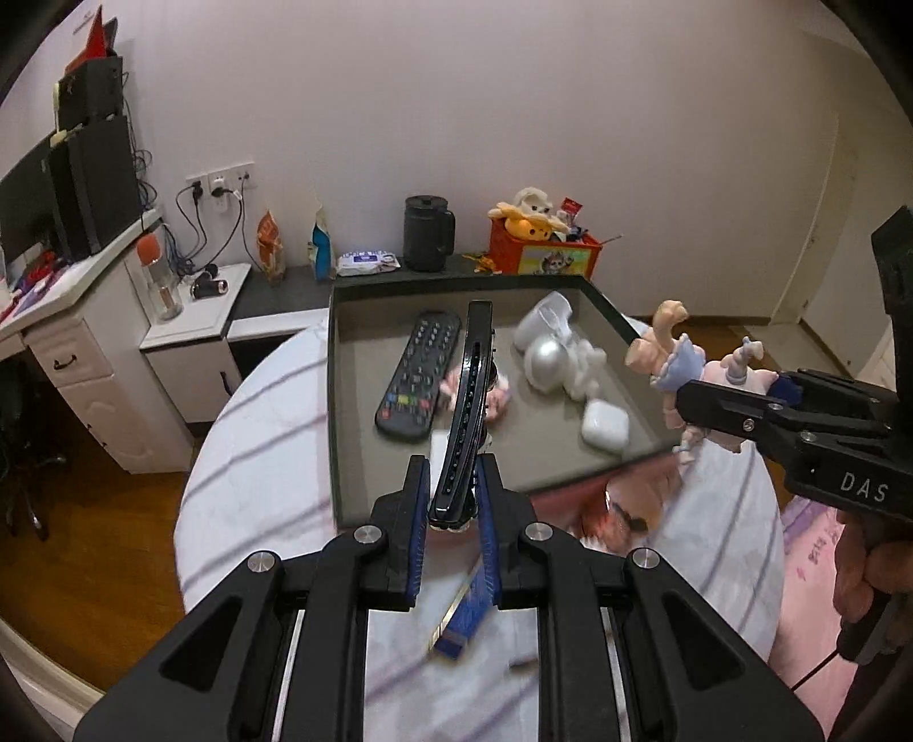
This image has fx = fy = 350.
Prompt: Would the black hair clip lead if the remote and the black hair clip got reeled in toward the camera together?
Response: yes

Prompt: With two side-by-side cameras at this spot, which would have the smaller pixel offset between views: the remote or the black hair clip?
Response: the remote

